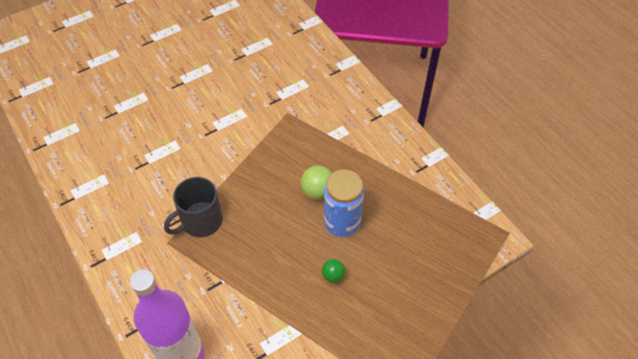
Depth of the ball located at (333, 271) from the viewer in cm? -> 112.8 cm
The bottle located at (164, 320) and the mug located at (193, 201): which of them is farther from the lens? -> the mug
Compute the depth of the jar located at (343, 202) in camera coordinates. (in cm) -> 111.0 cm
